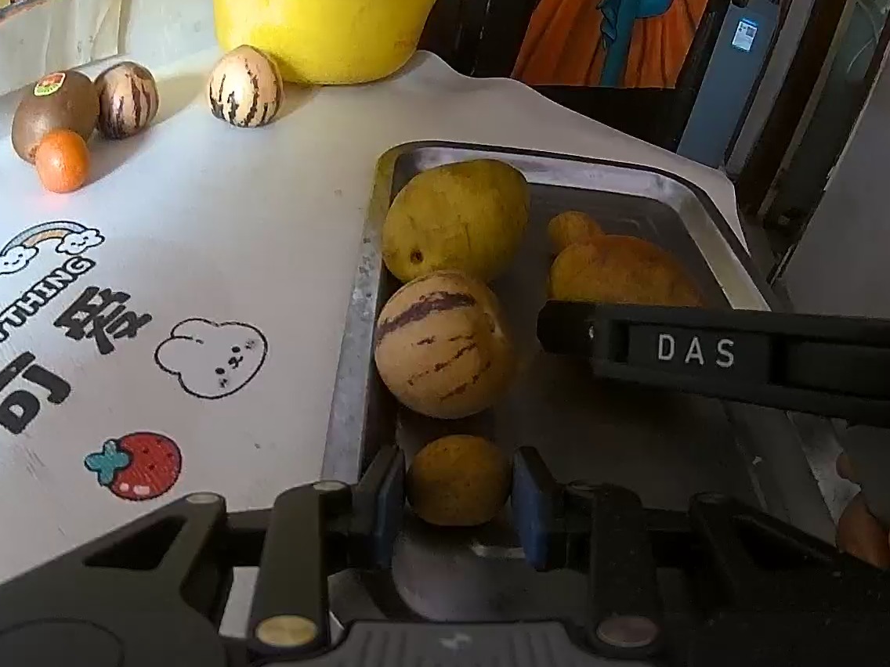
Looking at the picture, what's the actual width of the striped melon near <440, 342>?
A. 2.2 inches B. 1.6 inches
B
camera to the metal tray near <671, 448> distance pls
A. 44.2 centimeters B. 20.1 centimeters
B
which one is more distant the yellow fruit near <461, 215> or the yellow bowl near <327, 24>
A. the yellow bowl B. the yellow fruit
A
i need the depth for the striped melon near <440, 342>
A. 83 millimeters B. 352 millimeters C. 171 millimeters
C
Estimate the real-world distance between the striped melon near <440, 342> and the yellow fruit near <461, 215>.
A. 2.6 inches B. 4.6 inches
A
